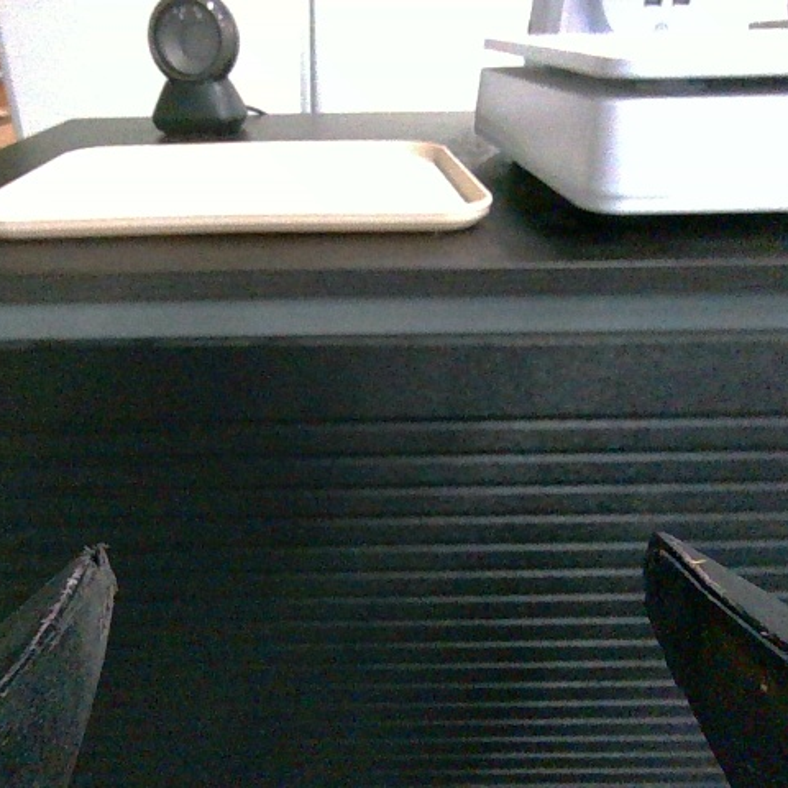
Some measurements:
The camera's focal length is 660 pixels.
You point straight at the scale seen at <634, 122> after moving 5.7 inches to the right and 1.1 inches up.
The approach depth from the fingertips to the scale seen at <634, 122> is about 10.4 inches.
